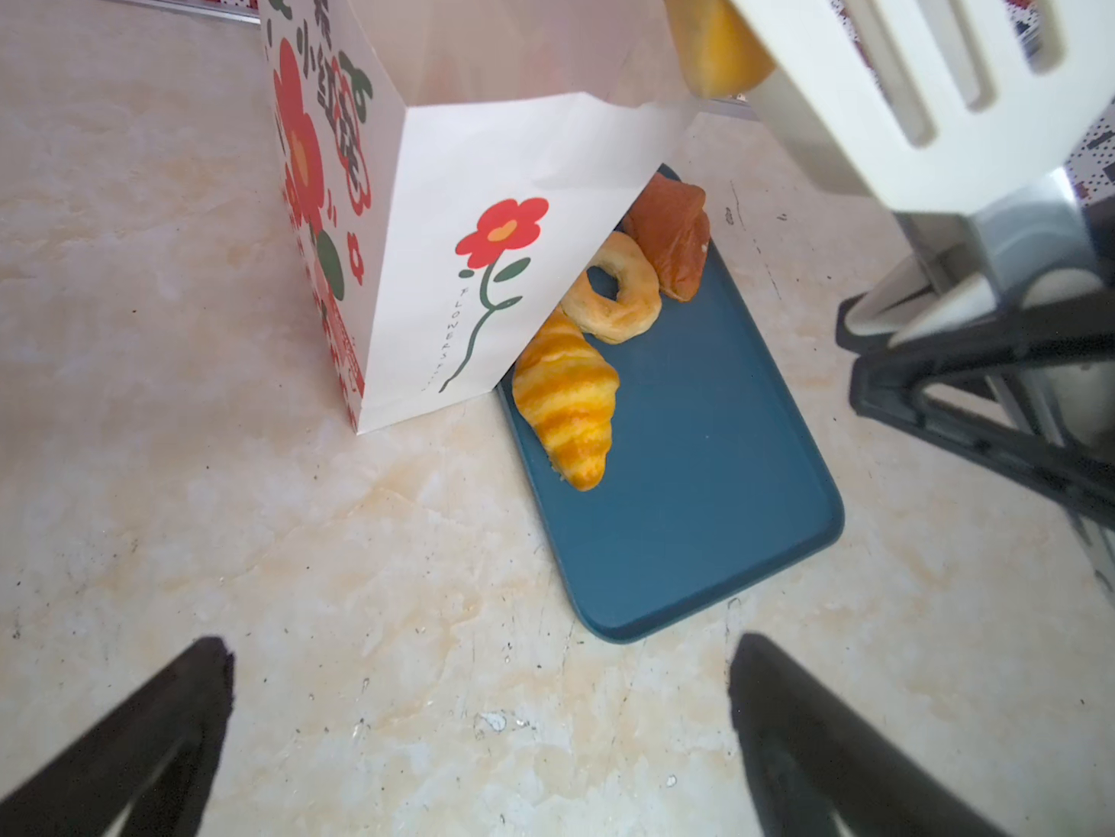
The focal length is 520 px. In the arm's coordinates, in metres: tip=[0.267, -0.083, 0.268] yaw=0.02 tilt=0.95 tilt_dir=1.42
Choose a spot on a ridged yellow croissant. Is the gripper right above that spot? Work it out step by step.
Ridged yellow croissant: at (570, 404)
Going straight down, the gripper lands at: (376, 657)
Gap right in the image ≈ 0.119 m
Gap up in the image ≈ 0.150 m
Image right, in the arm's axes = (cos(yaw), sin(yaw)) = (cos(0.02), sin(0.02)) = (1.000, 0.020)
Image up, in the arm's axes = (-sin(yaw), cos(yaw)) = (-0.020, 1.000)
Move = gap right · image right + gap up · image up = 0.119 · (1.000, 0.020) + 0.150 · (-0.020, 1.000) = (0.116, 0.152) m
Goal = tip + move = (0.267, -0.083) + (0.116, 0.152) = (0.383, 0.069) m
Distance to move = √(0.116² + 0.152²) = 0.191 m
Lined up (within 0.02 m)? 0.191 ≥ 0.02, so no
